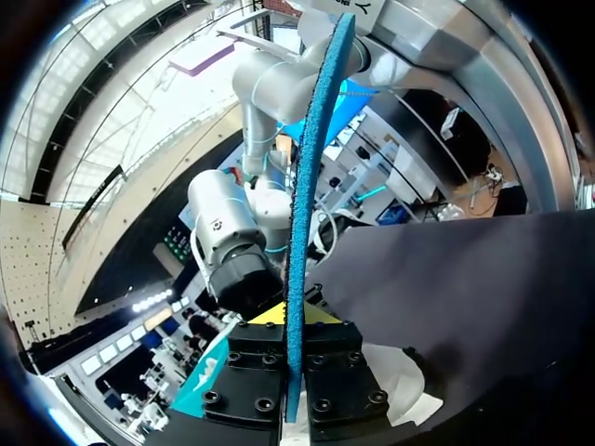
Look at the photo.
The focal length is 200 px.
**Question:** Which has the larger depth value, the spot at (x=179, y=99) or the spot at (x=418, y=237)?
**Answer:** Farther: the spot at (x=179, y=99)

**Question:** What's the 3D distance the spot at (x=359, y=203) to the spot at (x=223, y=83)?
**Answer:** 4.61 metres or so.

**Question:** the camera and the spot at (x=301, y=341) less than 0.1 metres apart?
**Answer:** yep

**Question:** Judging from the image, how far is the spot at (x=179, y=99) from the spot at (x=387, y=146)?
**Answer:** Straight line: 4.68 metres.

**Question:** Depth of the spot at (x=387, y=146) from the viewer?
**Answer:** That's 2.18 metres.

